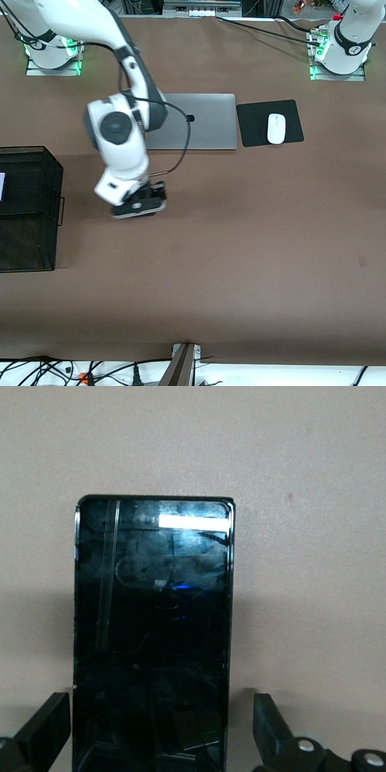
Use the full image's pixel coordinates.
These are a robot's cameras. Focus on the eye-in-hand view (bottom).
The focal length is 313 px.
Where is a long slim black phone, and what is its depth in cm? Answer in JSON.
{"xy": [155, 635], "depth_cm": 13.7}
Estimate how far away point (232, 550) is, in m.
0.135
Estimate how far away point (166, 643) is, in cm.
13.7
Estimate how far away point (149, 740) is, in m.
0.140
